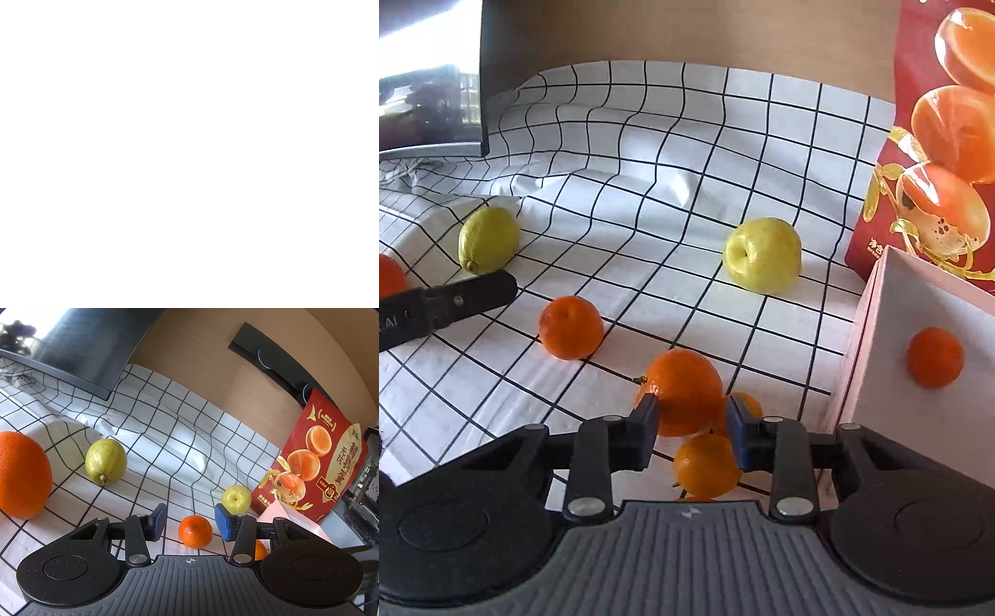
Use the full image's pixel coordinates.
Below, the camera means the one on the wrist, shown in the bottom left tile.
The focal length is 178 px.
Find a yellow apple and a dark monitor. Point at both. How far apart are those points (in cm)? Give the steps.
Yellow apple: pixel (236, 499), depth ≈ 31.4 cm
Dark monitor: pixel (78, 344), depth ≈ 19.9 cm
Offset in the image plane ≈ 37.9 cm
Depth offset = 31.4 - 19.9 = 11.5 cm
Distance = √(offset in the image plane² + depth offset²) = √(37.9² + 11.5²) = 39.6 cm
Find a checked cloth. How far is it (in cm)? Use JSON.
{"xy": [180, 431], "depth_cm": 34.5}
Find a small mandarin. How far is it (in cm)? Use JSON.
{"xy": [195, 531], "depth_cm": 19.2}
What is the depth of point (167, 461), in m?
0.324
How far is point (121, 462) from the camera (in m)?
0.211
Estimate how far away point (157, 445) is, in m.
0.323
